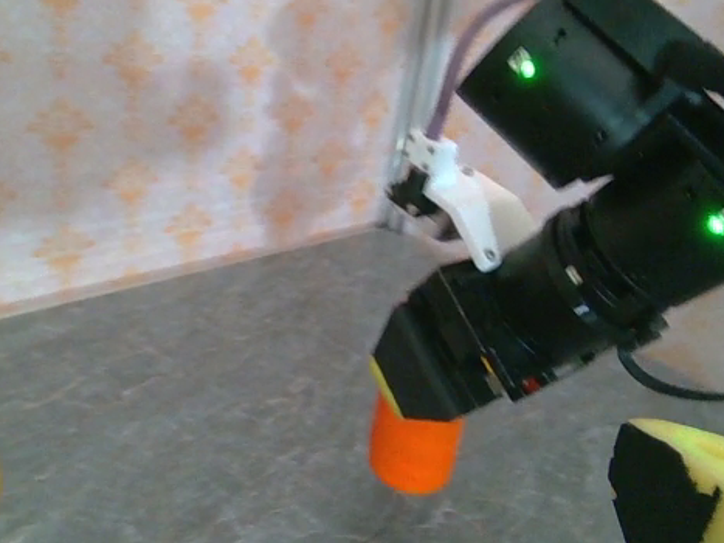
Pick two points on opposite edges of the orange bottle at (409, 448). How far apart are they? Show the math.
True span ≈ 5.1 cm
Opposite edges: (370, 437), (455, 461)
Span in the image = sqrt((455 - 370)^2 + (461 - 437)^2) = 88 px
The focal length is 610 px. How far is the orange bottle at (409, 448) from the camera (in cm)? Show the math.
Distance from the camera = focal length * true span / span in the image = 610 * 5.1 / 88 = 35.4 cm
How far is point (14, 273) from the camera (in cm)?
58.3
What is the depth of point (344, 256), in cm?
76.7
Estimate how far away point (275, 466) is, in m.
0.420
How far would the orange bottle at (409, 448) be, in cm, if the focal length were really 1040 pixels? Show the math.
Distance from the camera = focal length * true span / span in the image = 1040 * 5.1 / 88 = 60.3 cm
